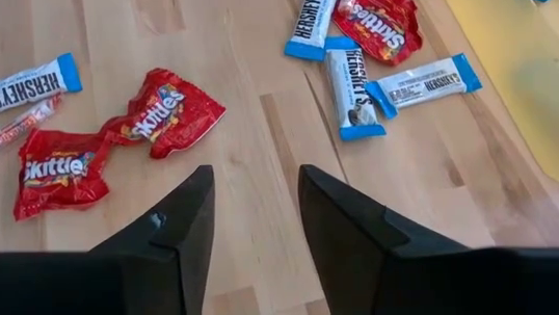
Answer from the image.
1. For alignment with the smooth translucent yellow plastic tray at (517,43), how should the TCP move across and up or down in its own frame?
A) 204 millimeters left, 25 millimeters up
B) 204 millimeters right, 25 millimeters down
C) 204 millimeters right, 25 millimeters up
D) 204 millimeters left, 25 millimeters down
C)
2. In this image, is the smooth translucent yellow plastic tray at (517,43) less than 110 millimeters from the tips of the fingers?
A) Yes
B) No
B)
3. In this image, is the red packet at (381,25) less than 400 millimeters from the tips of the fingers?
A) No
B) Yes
B)
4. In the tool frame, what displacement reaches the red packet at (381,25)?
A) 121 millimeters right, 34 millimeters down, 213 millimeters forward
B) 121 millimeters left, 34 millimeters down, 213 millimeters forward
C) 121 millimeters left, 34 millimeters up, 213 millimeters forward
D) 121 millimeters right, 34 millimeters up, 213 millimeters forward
D)
